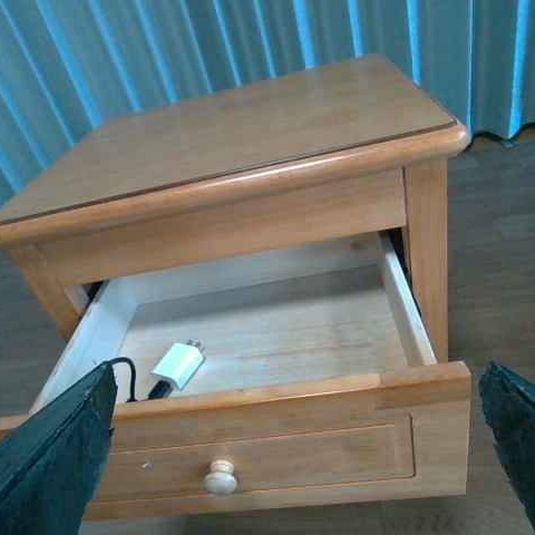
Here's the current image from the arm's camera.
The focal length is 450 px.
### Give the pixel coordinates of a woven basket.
Not in the image

### does the drawer at pixel column 263, row 440 fall within 20 inches of gripper tips
Yep

### How far should the end effector advance along its axis to be level with the charger?
11.3 inches

